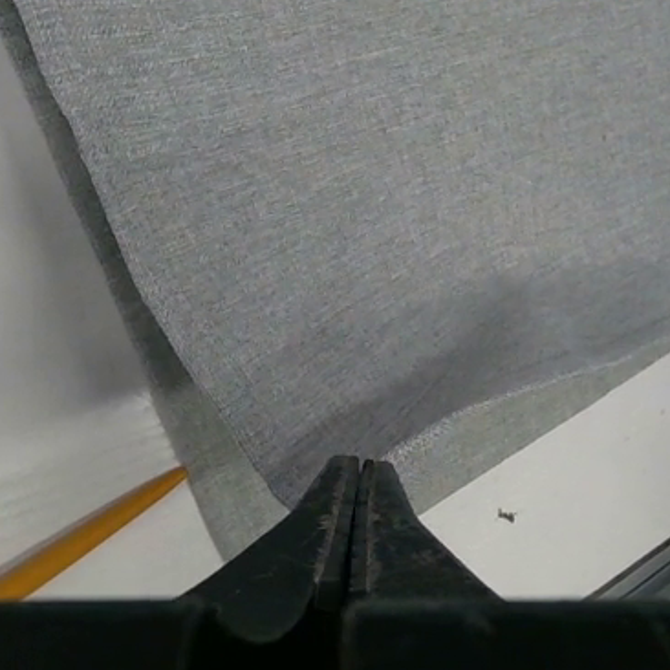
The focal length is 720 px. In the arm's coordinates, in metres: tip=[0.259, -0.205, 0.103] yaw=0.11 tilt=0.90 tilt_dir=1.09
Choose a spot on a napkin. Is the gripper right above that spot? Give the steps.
Napkin: at (531, 218)
Where the gripper would land: (213, 406)
Error right in the image ≈ 0.137 m
Error up in the image ≈ 0.059 m
Image right, in the arm's axes = (cos(yaw), sin(yaw)) = (cos(0.11), sin(0.11)) = (0.994, 0.110)
Image up, in the arm's axes = (-sin(yaw), cos(yaw)) = (-0.110, 0.994)
Move = error right × image right + error up × image up = 0.137 × (0.994, 0.110) + 0.059 × (-0.110, 0.994) = (0.130, 0.074) m
Target = tip + move = (0.259, -0.205) + (0.130, 0.074) = (0.389, -0.131) m
Length of the move = √(0.130² + 0.074²) = 0.150 m
Lined up (within 0.02 m)? 0.150 ≥ 0.02, so no
